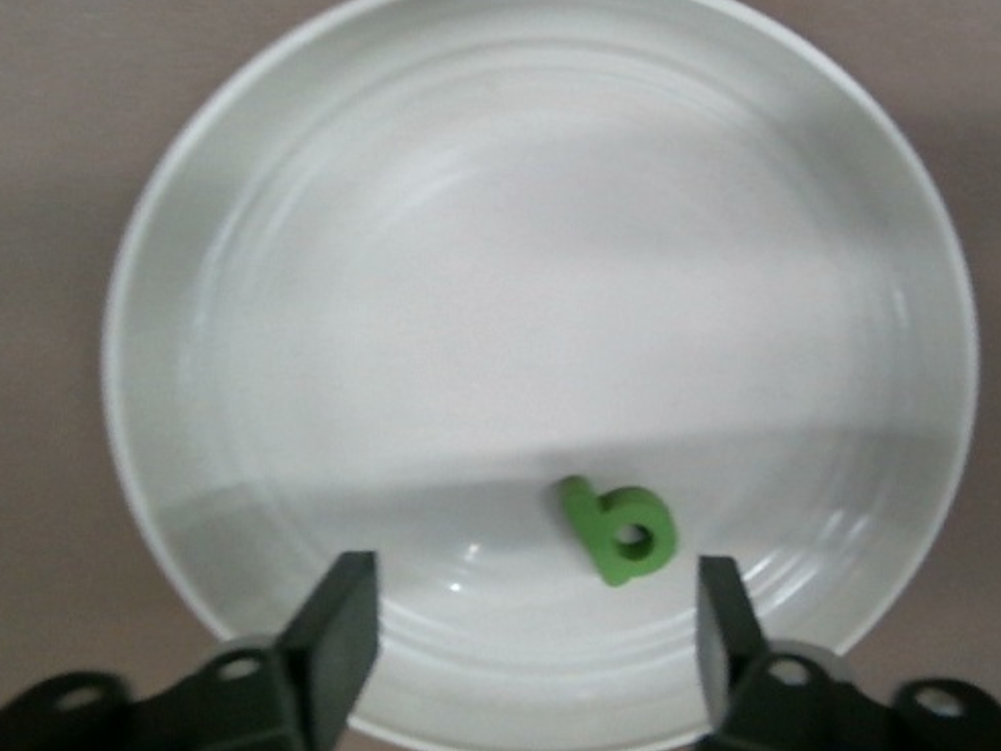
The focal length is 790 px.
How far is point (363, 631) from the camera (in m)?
0.151
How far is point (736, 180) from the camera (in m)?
0.185
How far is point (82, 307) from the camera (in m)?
0.194
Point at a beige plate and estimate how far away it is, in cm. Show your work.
Pixel: (549, 221)
Edge pixels: (167, 576), (906, 144)
Apparent size = sqrt((906 - 167)**2 + (576 - 144)**2) = 856 px
True size ~ 19.6 cm
Distance from the camera = focal length * true size / apparent size = 790 * 19.6 / 856 = 18.1 cm
